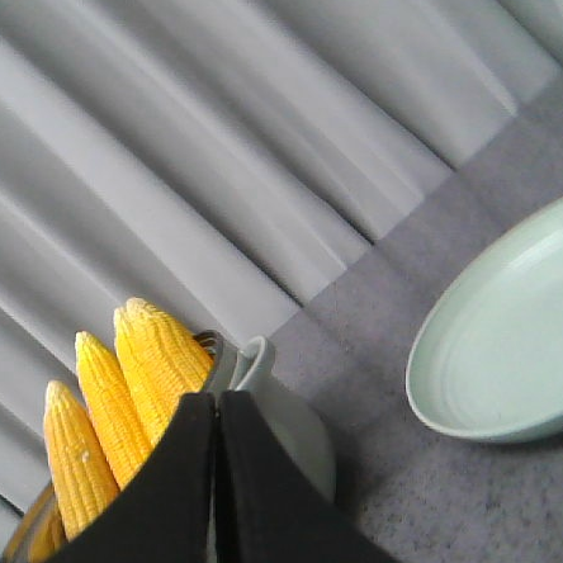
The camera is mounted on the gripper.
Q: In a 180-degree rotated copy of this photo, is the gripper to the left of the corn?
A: yes
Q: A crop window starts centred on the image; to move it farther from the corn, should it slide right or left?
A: right
